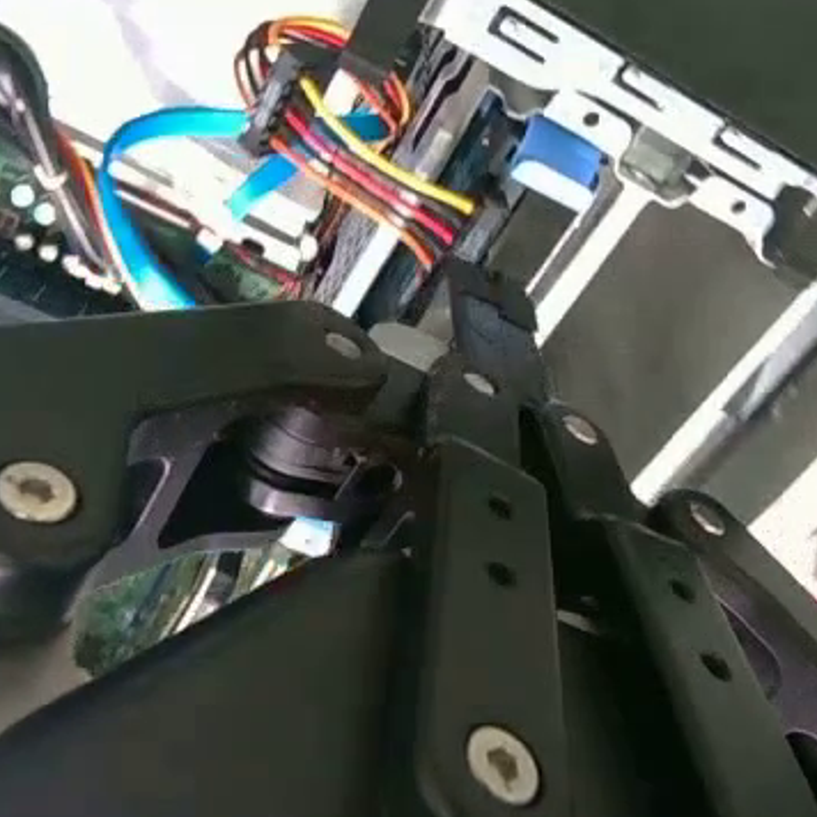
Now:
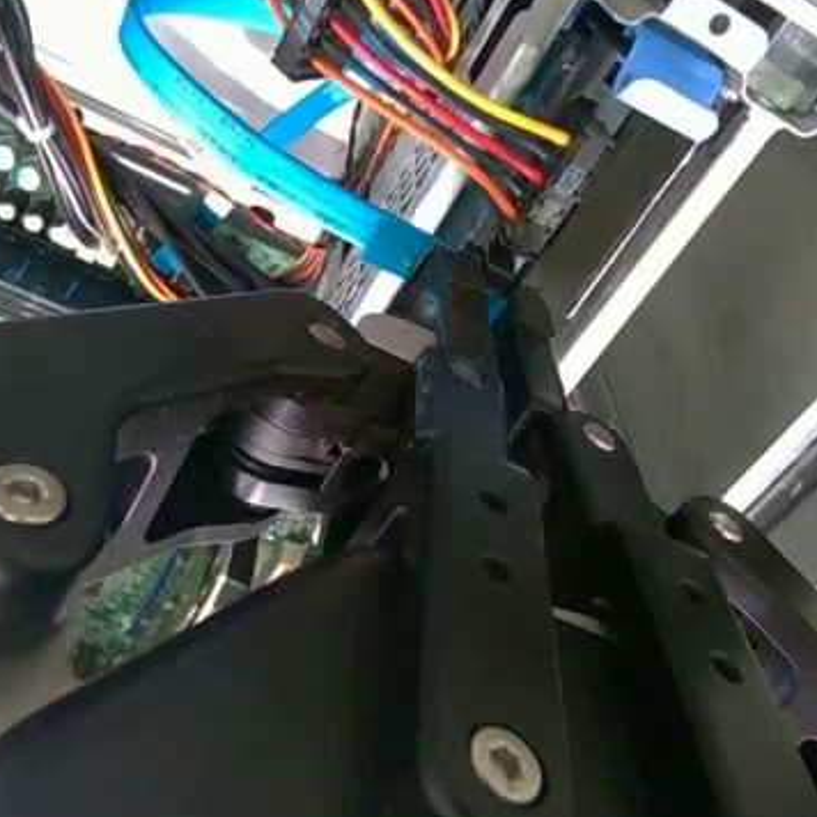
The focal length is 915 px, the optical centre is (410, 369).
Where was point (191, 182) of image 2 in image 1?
[186, 217]
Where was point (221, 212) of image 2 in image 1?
[212, 248]
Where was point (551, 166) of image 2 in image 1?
[460, 231]
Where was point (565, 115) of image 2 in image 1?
[473, 189]
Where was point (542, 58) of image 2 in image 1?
[459, 140]
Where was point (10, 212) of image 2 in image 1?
[28, 242]
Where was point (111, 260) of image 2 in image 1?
[115, 288]
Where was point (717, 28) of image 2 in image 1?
[589, 122]
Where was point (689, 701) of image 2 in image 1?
on the gripper
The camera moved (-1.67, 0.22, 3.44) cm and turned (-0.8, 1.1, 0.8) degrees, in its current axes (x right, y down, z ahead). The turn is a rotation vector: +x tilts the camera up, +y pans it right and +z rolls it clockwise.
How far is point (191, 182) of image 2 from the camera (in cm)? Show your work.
Same point in image 1: (186, 217)
Lens distortion: small
With the camera's turn undone = (186, 217) rotated by (0.8, -1.1, -0.8) degrees = (165, 206)
Shift in x = 165 - 191 = -26 px
Pixels from centre = 165 - 410 = -245 px
Depth = (focal length * move right - pixels from centre * move ahead) / shift = (915 * (-1.67) - (-245) * 3.44) / (-26) = (-1528.05 - (-842.8)) / (-26) = -685.25 / (-26) = 26.4 cm
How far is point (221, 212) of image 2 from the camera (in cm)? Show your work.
Same point in image 1: (212, 248)
Lens distortion: small
With the camera's turn undone = (212, 248) rotated by (0.8, -1.1, -0.8) degrees = (191, 237)
Shift in x = 191 - 221 = -30 px
Pixels from centre = 191 - 410 = -219 px
Depth = (focal length * move right - pixels from centre * move ahead) / shift = (915 * (-1.67) - (-219) * 3.44) / (-30) = (-1528.05 - (-753.36)) / (-30) = -774.69 / (-30) = 25.8 cm
